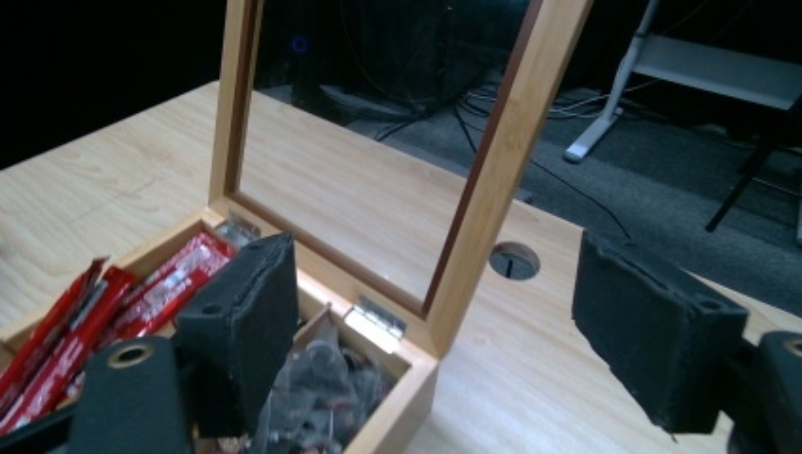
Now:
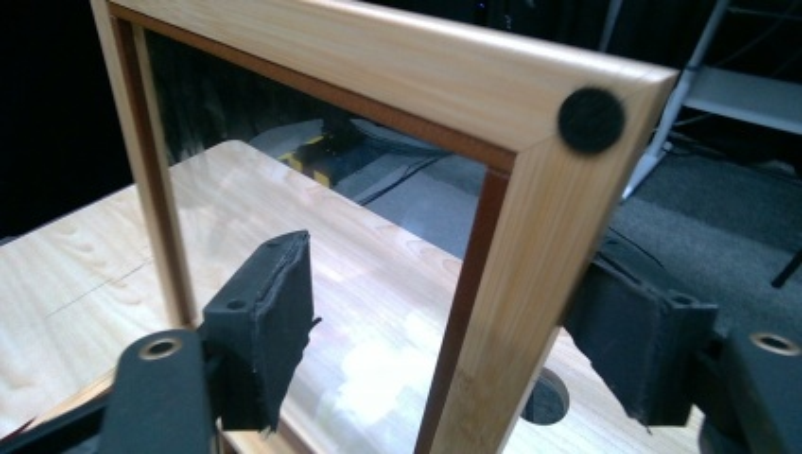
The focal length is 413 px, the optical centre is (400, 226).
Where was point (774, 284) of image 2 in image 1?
[707, 229]
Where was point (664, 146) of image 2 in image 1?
[616, 111]
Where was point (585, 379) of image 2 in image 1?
[554, 250]
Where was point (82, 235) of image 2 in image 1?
[87, 159]
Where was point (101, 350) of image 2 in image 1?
[128, 244]
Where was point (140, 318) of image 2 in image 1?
[160, 221]
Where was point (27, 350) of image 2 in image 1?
[58, 248]
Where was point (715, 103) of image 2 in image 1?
[660, 68]
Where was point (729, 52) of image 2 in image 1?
[673, 20]
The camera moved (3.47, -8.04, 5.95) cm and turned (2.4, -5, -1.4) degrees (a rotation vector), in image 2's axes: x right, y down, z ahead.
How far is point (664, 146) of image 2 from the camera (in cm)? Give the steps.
In image 1: (616, 111)
Lens distortion: small
Corrected for the turn = (616, 111) rotated by (-2.4, 5, 1.4) degrees = (664, 130)
Shift in y = 130 - 146 = -16 px
Pixels from centre = 130 - 226 = -96 px
Depth = (focal length · move down - pixels from centre · move ahead) / shift = (413 · (-8.04) - (-96) · 5.95) / (-16) = (-3320.52 - (-571.2)) / (-16) = -2749.32 / (-16) = 171.8 cm
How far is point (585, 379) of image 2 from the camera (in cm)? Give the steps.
In image 1: (554, 250)
Lens distortion: small
Corrected for the turn = (554, 250) rotated by (-2.4, 5, 1.4) degrees = (596, 273)
Shift in y = 273 - 379 = -106 px
Pixels from centre = 273 - 226 = 47 px
Depth = (focal length · move down - pixels from centre · move ahead) / shift = (413 · (-8.04) - 47 · 5.95) / (-106) = (-3320.52 - 279.65) / (-106) = -3600.17 / (-106) = 34.0 cm
